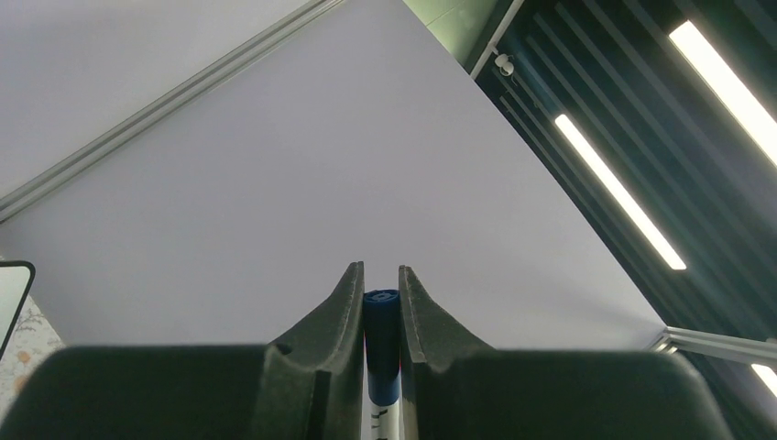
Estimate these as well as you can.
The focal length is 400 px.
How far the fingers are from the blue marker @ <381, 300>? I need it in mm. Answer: 28 mm.
